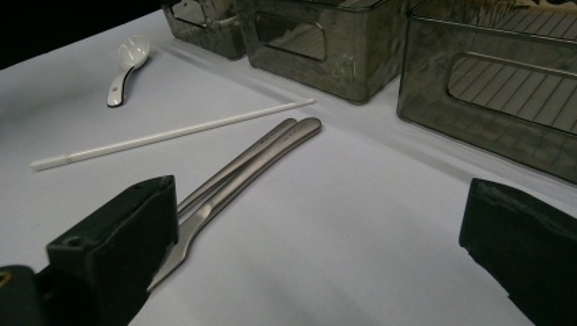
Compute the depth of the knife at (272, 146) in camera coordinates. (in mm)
221 mm.
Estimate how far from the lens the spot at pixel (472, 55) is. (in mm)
166 mm.
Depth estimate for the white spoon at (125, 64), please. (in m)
0.371 m.
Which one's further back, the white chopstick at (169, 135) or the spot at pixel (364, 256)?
The white chopstick at (169, 135).
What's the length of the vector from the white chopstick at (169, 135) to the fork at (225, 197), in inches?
4.0 in.
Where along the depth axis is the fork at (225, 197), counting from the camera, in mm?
194 mm.
